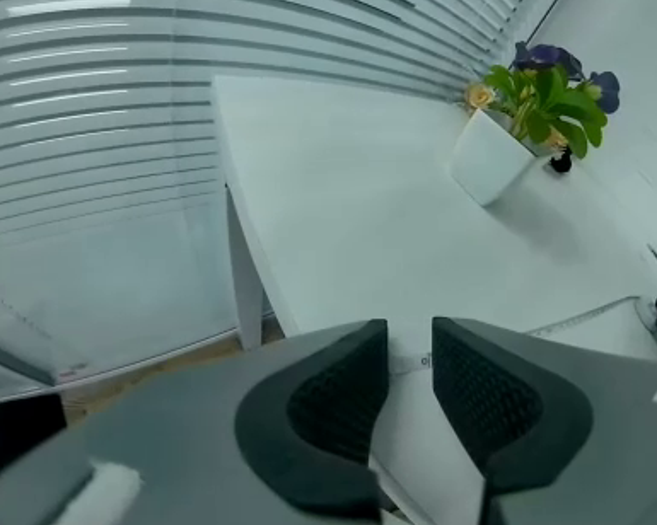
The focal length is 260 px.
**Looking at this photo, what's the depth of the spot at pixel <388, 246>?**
148 mm.

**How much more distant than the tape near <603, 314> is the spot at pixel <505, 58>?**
152 mm.

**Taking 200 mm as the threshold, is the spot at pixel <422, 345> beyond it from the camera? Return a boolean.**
False

